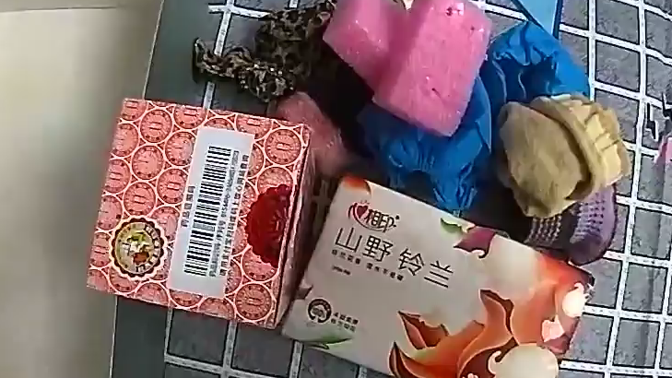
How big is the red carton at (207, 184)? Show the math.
True span ≈ 7.4 cm
Endpoints: (183, 309), (222, 111)
Apparent span = √((222 - 183)² + (309 - 111)²) = 202 px
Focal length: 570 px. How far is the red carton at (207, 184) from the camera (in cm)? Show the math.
Depth = focal length × true span / apparent span = 570 × 7.4 / 202 = 20.9 cm
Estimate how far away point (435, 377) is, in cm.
28.5
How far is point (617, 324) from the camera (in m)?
0.35
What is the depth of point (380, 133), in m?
0.30
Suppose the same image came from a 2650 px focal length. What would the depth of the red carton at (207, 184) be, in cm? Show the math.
Depth = focal length × true span / apparent span = 2650 × 7.4 / 202 = 97.1 cm
